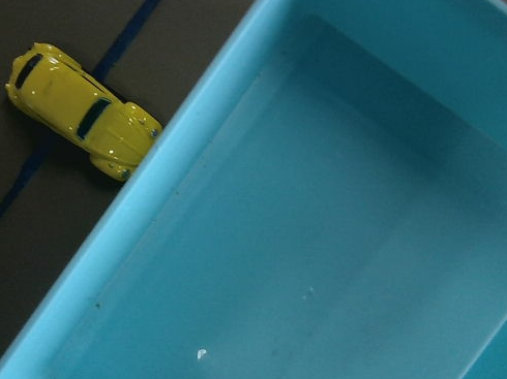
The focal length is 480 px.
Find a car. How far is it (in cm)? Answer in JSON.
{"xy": [49, 86], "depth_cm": 29.7}
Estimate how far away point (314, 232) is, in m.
0.315
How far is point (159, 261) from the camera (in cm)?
32.1
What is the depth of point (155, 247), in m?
0.321
